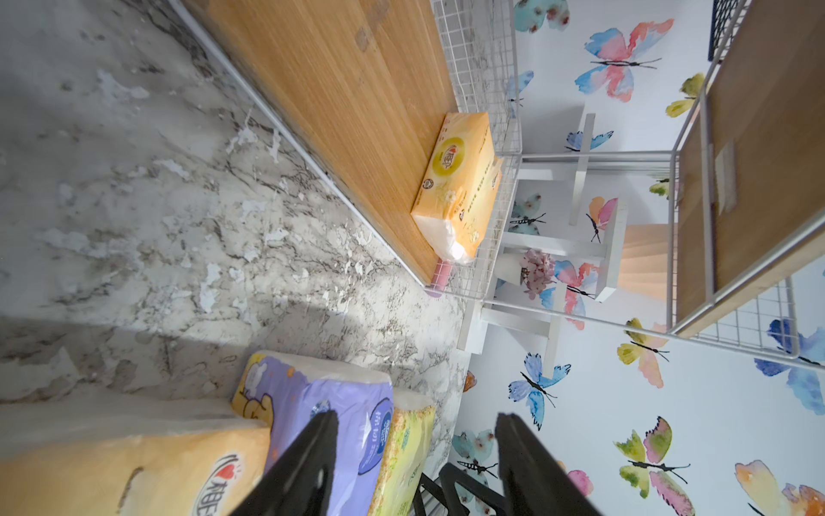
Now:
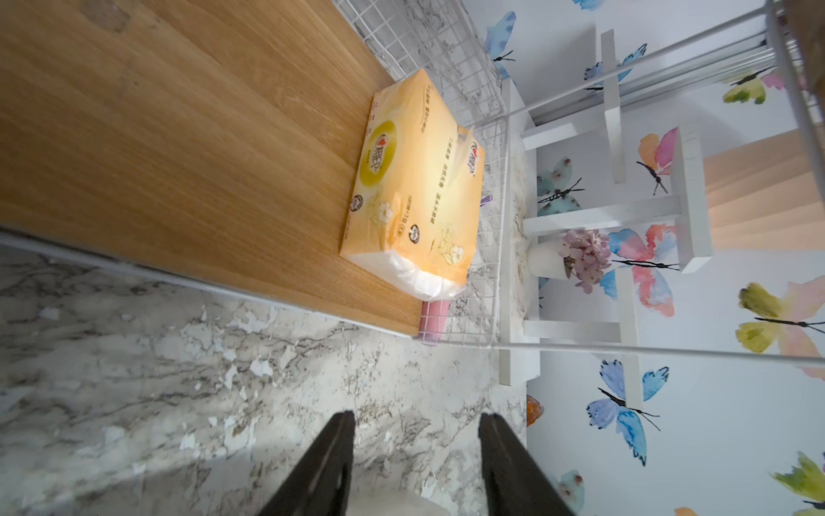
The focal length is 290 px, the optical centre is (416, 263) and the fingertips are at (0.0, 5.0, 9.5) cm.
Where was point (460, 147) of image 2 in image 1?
[492, 168]
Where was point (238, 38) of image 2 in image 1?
[401, 63]
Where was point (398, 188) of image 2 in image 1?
[462, 184]
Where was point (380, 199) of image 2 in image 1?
[448, 186]
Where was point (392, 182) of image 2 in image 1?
[459, 179]
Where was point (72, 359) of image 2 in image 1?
[302, 224]
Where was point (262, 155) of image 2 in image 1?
[394, 138]
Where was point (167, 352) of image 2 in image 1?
[330, 238]
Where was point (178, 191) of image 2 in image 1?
[363, 148]
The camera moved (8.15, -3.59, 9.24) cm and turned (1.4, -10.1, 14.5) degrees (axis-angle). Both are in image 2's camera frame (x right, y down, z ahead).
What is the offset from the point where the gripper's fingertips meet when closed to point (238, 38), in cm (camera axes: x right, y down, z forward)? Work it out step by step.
Match in image 1: (401, 63)
Lens distortion: small
With the camera's turn undone = (401, 63) rotated by (-1.4, 10.1, -14.5) degrees = (404, 78)
Parallax in x = 404 - 238 = 166 px
Pixels from centre = 404 - 416 = -12 px
Depth = (focal length * move right - pixels from centre * move ahead) / parallax = (290 * 8.15 - (-12) * 9.24) / 166 = (2363.5 - (-110.88)) / 166 = 2474.38 / 166 = 14.9 cm
Right of the camera ~ -9.1 cm
Down from the camera ~ -10.8 cm
From the fingertips = (right, down, depth) - fingertips = (-9.1, -10.8, 14.9) - (0.0, 5.0, 9.5) = (-9.1, -15.8, 5.4) cm
Between the fingers? no
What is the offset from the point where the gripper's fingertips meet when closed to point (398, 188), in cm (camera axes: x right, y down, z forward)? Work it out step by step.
Match in image 1: (462, 184)
Lens distortion: small
With the camera's turn undone = (462, 184) rotated by (-1.4, 10.1, -14.5) degrees = (494, 173)
Parallax in x = 494 - 398 = 96 px
Pixels from centre = 494 - 416 = 78 px
Depth = (focal length * move right - pixels from centre * move ahead) / parallax = (290 * 8.15 - 78 * 9.24) / 96 = (2363.5 - 720.72) / 96 = 1642.78 / 96 = 17.1 cm
Right of the camera ~ -1.1 cm
Down from the camera ~ -4.1 cm
From the fingertips = (right, down, depth) - fingertips = (-1.1, -4.1, 17.1) - (0.0, 5.0, 9.5) = (-1.1, -9.1, 7.6) cm
Between the fingers? no
